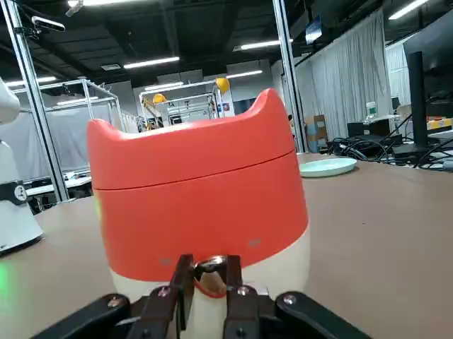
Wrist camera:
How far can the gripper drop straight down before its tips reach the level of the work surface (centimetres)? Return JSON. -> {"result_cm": 10.0}
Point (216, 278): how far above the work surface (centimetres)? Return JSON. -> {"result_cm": 8.6}
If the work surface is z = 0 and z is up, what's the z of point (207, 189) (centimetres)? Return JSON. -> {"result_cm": 14.2}
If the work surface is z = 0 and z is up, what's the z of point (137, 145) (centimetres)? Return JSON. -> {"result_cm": 17.5}
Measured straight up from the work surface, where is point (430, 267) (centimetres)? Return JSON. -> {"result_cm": 0.0}
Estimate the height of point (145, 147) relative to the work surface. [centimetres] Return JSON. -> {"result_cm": 17.3}
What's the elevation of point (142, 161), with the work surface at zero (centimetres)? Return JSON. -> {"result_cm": 16.5}
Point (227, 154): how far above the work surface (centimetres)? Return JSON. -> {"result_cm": 16.0}
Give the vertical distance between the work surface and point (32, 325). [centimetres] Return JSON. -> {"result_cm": 0.0}
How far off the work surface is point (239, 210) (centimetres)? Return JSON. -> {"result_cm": 12.4}
